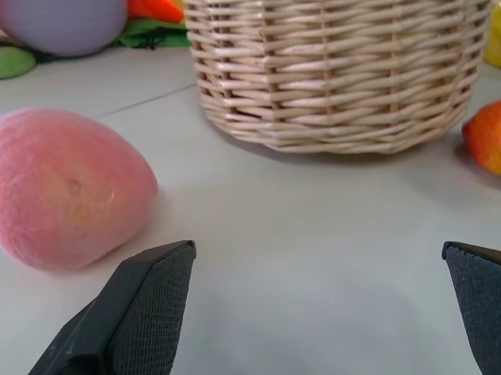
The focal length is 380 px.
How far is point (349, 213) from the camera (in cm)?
19.7
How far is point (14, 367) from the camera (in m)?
0.134
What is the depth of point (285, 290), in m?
0.159
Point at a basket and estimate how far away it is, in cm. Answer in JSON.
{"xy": [302, 75], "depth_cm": 19.5}
